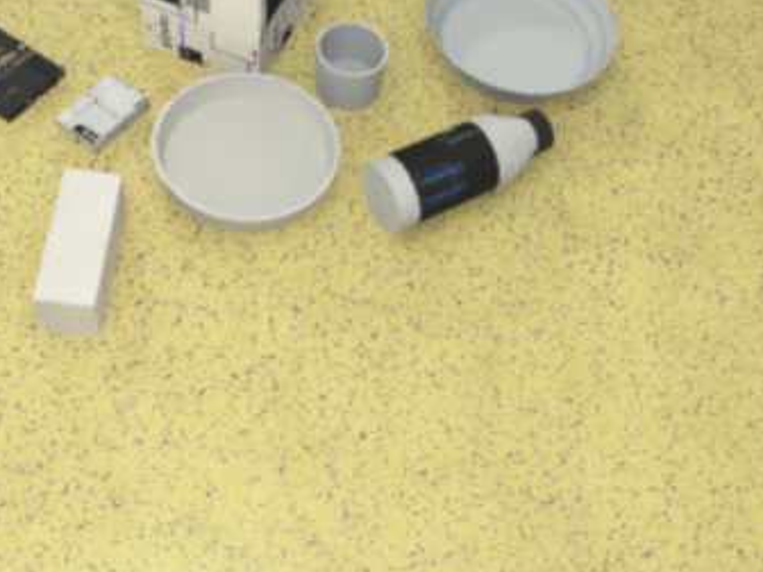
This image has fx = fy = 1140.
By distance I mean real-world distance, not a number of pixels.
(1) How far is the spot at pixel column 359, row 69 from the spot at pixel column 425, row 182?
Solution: 14.0 cm
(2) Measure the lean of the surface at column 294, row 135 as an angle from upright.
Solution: 90°
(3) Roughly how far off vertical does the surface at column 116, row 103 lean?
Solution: 89°
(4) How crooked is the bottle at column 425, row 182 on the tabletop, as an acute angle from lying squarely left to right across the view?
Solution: 31°
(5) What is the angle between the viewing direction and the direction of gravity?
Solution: 31°
